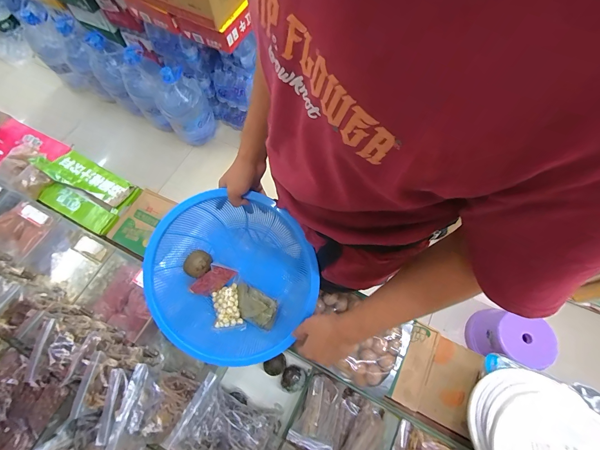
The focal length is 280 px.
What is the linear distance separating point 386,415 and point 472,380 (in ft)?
0.759

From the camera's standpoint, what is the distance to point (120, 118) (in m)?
1.846

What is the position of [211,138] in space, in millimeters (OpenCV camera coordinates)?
(-514, -506, 1663)

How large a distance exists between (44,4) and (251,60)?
43.06 inches

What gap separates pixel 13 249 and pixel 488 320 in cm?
160.8

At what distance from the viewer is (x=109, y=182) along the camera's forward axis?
885 millimetres

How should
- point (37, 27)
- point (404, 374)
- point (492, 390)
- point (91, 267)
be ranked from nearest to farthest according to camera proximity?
1. point (492, 390)
2. point (404, 374)
3. point (91, 267)
4. point (37, 27)

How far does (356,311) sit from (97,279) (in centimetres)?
71.0

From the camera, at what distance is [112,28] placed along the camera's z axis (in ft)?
4.803

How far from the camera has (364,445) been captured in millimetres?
575

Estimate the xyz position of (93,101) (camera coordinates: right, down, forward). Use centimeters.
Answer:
(-128.3, -77.0, 177.9)

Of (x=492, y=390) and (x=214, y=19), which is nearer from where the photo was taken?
(x=492, y=390)

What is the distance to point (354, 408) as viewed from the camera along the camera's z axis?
62.4 cm

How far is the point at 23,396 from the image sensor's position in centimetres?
57.3

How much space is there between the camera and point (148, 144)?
1621 millimetres

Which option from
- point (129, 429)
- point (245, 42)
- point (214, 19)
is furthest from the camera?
point (245, 42)

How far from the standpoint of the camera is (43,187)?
0.873 m

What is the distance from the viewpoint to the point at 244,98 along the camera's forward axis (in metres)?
1.450

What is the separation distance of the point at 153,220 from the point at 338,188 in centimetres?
73.7

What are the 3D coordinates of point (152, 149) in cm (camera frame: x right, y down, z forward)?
(-83.5, -43.2, 161.7)

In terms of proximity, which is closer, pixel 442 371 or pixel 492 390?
pixel 492 390

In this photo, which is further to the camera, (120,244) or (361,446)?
(120,244)

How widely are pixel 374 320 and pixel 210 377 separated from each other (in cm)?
39.4
